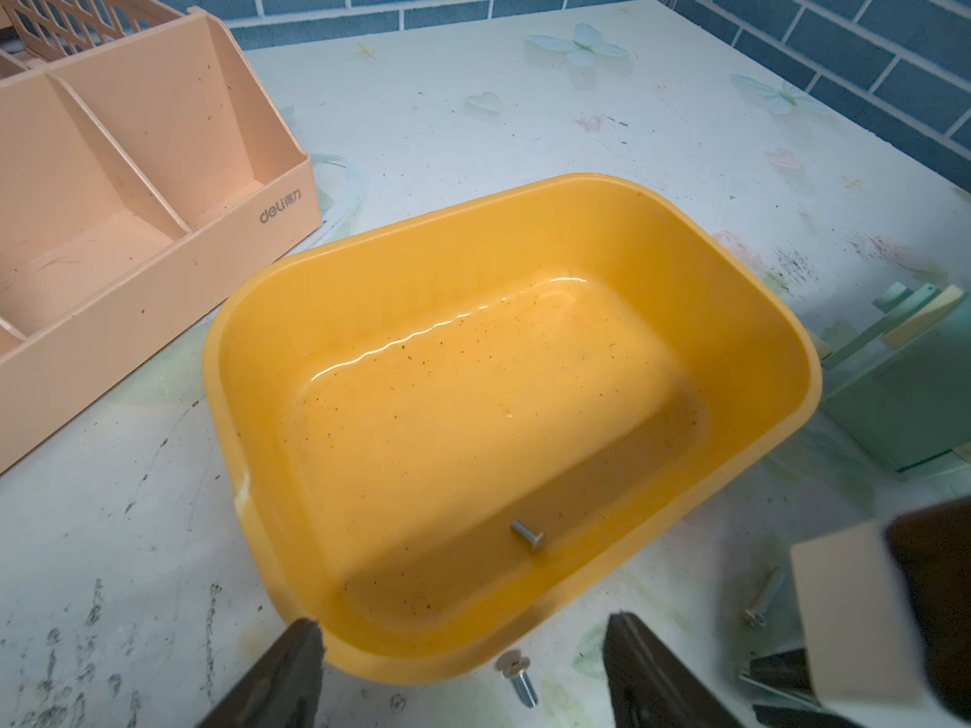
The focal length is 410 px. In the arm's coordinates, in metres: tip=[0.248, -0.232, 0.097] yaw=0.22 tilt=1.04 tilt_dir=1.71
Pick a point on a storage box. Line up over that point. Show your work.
Storage box: pixel (107, 183)
Going straight down, the gripper lands at: (439, 636)
Gap right in the image ~ -0.182 m
Gap up in the image ~ 0.189 m
Image right, in the arm's axes = (cos(yaw), sin(yaw)) = (cos(0.22), sin(0.22)) = (0.976, 0.218)
Image up, in the arm's axes = (-sin(yaw), cos(yaw)) = (-0.218, 0.976)
Move = gap right * image right + gap up * image up = -0.182 * (0.976, 0.218) + 0.189 * (-0.218, 0.976) = (-0.219, 0.145) m
Goal = tip + move = (0.248, -0.232) + (-0.219, 0.145) = (0.029, -0.087) m
Length of the move = sqrt((-0.219)**2 + 0.145**2) = 0.263 m
Lined up already (within 0.02 m)? 0.263 >= 0.02, so no
